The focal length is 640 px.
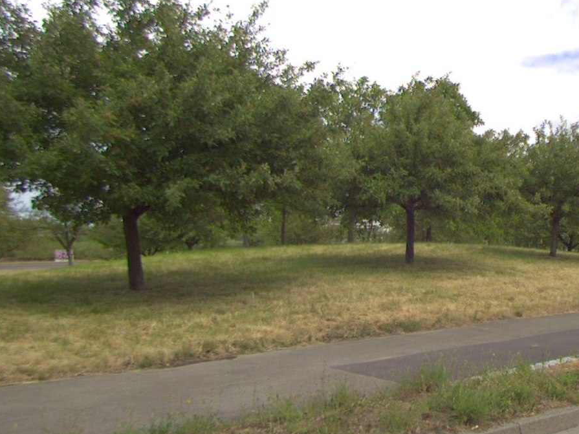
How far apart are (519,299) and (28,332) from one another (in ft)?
30.2

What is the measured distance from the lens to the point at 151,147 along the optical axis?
1045cm

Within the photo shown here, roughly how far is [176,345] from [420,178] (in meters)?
8.99

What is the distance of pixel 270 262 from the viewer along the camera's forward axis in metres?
18.9

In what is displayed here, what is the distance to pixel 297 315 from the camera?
416 inches

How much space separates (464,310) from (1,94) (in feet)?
26.3

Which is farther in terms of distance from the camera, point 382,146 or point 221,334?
point 382,146

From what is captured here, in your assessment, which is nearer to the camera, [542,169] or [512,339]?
[512,339]

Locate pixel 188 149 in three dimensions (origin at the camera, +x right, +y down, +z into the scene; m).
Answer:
(-1.66, -1.10, 11.49)

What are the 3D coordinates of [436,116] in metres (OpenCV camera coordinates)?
(3.63, -2.39, 15.54)

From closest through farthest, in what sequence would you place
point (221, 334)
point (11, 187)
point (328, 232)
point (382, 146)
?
point (221, 334)
point (11, 187)
point (382, 146)
point (328, 232)

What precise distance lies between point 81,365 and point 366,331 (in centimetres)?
417

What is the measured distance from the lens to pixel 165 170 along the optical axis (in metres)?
11.1

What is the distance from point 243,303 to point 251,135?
2957 mm

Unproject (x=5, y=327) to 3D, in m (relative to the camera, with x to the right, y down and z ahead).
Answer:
(-3.59, 1.39, 9.03)

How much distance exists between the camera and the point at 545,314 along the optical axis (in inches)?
475

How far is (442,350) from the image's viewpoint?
8.29 metres

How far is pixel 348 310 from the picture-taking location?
1119cm

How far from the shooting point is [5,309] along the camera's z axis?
1079 cm

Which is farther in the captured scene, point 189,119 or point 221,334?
point 189,119

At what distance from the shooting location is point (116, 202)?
422 inches

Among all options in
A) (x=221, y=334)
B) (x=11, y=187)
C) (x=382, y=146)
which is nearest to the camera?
(x=221, y=334)

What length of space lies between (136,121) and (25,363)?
507 centimetres
